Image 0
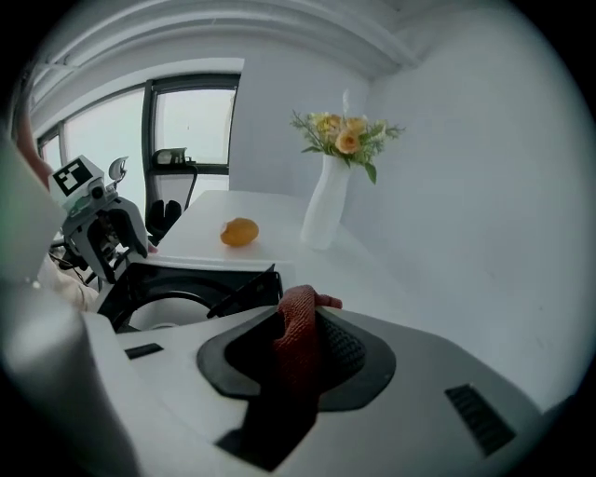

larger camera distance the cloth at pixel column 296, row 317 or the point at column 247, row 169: the point at column 247, row 169
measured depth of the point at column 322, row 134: 0.267 m
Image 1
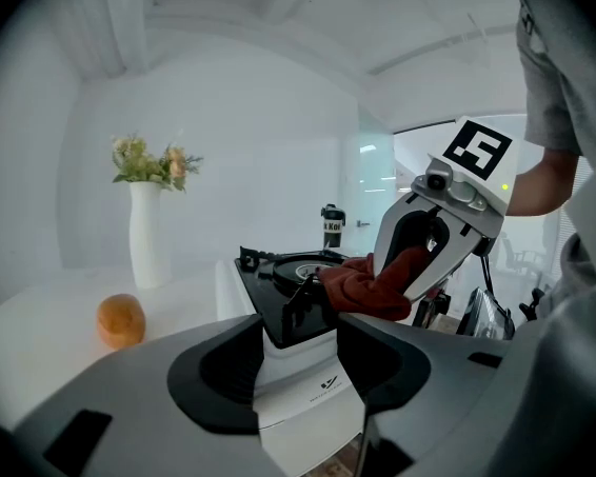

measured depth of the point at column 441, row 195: 0.124 m
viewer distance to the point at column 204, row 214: 0.918 m
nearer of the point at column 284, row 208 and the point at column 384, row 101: the point at column 284, row 208
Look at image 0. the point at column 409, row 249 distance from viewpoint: 0.587 m
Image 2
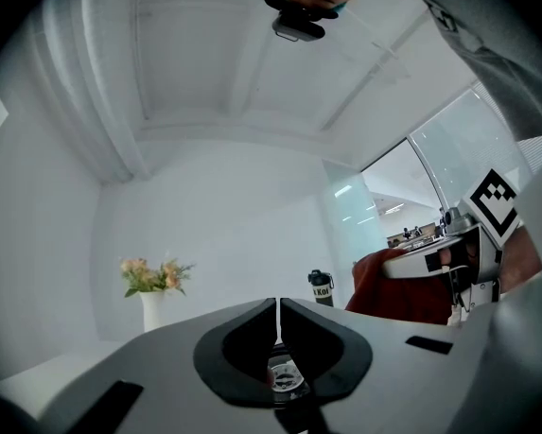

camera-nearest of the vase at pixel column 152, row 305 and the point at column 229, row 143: the vase at pixel column 152, row 305
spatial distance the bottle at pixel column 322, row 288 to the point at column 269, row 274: 0.640 m
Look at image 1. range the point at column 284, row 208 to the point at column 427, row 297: 1.104 m
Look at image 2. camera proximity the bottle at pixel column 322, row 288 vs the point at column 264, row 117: the bottle at pixel column 322, row 288
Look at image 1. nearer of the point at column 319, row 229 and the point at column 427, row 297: the point at column 427, row 297
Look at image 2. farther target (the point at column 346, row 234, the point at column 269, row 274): the point at column 346, row 234
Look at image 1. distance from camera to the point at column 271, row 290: 0.181 m
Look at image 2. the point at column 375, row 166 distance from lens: 1.951 m
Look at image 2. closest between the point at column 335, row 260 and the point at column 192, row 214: the point at column 192, row 214
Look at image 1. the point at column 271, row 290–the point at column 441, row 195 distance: 0.212 m
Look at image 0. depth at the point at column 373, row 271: 0.352 m
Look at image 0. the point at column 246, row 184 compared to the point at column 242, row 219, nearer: the point at column 242, row 219
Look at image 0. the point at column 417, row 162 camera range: 0.535 m
